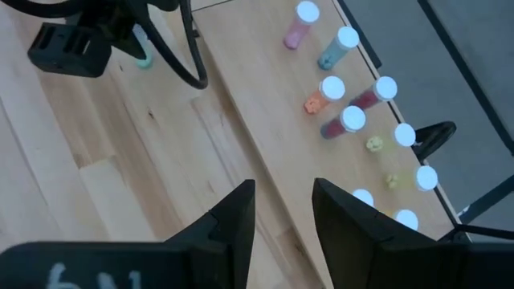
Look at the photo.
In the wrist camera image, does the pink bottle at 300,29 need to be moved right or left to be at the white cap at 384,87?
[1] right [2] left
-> 1
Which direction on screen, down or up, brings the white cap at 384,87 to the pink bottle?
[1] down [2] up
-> 2
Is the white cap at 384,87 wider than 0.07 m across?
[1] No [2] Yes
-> 1
